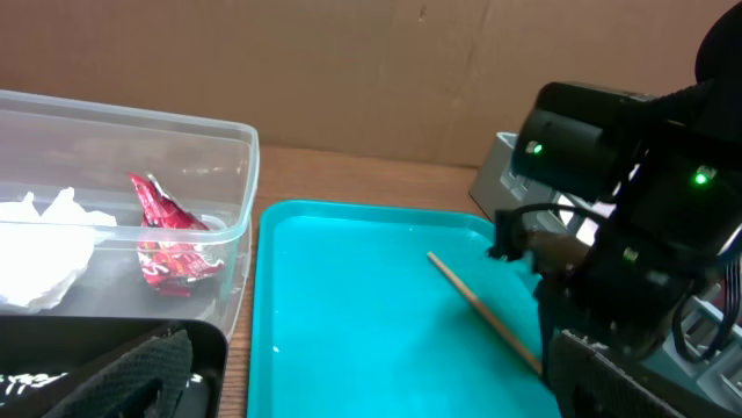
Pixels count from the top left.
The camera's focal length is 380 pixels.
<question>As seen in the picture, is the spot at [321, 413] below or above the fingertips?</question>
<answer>Below</answer>
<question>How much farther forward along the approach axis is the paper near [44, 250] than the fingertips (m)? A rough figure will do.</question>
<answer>0.11 m</answer>
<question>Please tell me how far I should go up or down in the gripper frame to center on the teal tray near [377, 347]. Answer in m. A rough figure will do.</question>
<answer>Down: 0.16 m</answer>
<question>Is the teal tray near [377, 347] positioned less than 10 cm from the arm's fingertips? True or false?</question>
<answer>False</answer>
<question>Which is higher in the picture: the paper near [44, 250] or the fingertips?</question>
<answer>The paper near [44, 250]</answer>
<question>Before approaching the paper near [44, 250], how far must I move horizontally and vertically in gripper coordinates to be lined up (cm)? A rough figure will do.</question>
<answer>Left: 18 cm, down: 4 cm</answer>
